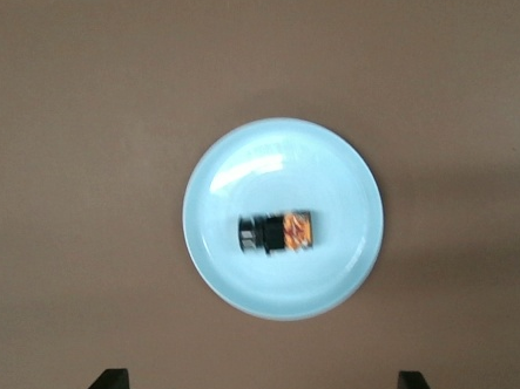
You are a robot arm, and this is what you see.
Looking at the picture, what's the actual width of the light blue plate? Answer in mm.

186

